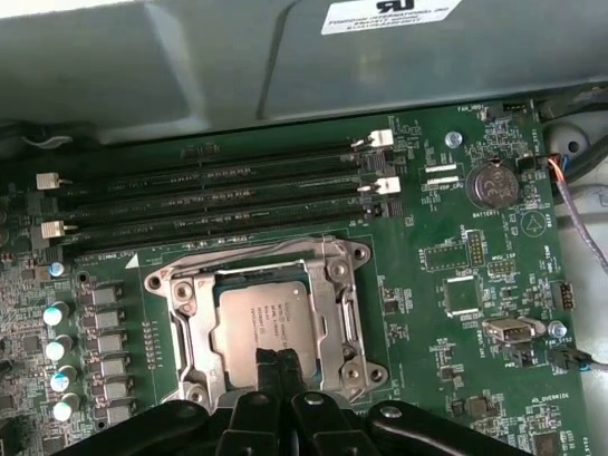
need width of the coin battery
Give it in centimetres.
2.4 centimeters.

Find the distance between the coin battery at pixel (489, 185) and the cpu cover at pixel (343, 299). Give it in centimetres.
8.5 centimeters.

